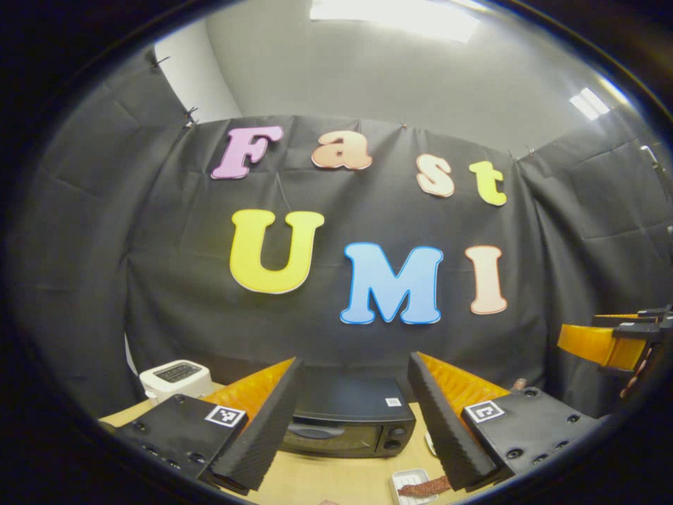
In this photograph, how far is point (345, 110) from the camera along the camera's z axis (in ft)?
5.981

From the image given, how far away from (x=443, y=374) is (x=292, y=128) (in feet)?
3.679

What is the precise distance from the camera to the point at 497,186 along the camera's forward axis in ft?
2.849

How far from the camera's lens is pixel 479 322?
0.686 meters

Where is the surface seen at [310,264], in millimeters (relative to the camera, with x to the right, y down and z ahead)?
(-89, 44, 747)

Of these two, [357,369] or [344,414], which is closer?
[344,414]

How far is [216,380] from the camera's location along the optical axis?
0.624 m

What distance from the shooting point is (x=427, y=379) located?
9.8 centimetres

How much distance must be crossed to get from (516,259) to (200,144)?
163.6 centimetres

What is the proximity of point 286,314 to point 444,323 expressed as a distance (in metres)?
0.556

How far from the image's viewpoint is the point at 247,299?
70.8 centimetres

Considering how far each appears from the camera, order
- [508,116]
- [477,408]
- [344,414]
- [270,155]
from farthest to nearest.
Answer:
1. [508,116]
2. [270,155]
3. [344,414]
4. [477,408]

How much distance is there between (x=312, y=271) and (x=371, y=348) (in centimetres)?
35.5

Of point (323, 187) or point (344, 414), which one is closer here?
point (344, 414)

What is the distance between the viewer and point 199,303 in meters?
0.687

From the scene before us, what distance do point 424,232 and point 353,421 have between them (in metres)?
0.725

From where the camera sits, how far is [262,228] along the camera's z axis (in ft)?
2.530

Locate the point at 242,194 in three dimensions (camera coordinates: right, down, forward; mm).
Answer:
(-372, -259, 806)

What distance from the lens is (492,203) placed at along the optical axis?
32.90 inches

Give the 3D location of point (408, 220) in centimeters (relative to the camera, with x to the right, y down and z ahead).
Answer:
(26.7, -13.7, 79.9)

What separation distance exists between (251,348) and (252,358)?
4.2 centimetres

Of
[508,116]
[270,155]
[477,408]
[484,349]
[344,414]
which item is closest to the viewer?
[477,408]
